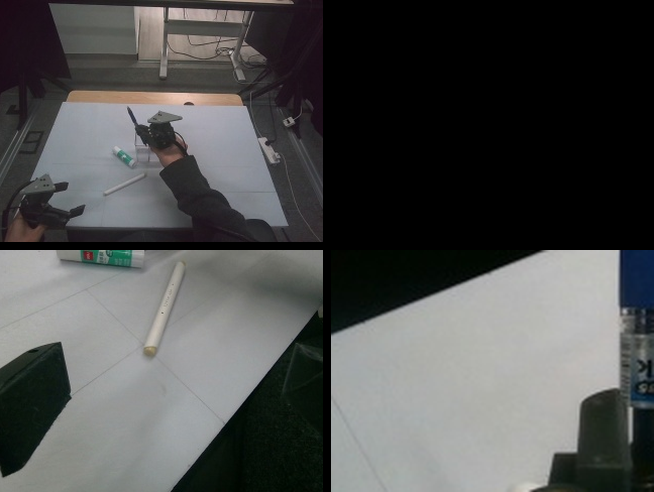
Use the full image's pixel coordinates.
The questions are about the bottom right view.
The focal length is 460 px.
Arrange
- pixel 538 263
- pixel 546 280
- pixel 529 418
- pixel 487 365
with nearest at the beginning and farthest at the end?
pixel 529 418
pixel 487 365
pixel 546 280
pixel 538 263

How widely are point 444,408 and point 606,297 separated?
0.175m

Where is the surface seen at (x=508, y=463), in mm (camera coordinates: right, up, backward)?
(10, -55, -279)

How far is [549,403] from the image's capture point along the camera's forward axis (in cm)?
31.1

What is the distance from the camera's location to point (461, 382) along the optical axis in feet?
1.138

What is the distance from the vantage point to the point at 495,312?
0.415 meters

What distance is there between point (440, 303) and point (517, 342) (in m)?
0.100

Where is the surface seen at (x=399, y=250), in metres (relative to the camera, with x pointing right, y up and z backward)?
(-0.101, 0.137, -0.581)

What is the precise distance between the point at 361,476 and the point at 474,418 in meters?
0.074

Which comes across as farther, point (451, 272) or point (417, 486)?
point (451, 272)

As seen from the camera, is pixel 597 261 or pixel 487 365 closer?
pixel 487 365

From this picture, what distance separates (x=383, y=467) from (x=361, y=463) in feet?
0.048

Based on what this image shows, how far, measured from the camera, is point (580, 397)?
0.310 metres

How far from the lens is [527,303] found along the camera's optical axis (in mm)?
417

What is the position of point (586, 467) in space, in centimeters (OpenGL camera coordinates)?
(1.5, -1.6, -7.4)

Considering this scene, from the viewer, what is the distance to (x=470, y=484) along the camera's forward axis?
27.2 cm

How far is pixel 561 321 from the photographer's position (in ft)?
1.272

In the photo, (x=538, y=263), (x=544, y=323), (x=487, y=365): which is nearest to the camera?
(x=487, y=365)

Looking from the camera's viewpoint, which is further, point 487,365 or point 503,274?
point 503,274

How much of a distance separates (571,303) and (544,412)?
135 millimetres

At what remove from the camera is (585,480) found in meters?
0.074

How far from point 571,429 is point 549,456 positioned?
0.085ft

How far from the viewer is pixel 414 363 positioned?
0.376 metres
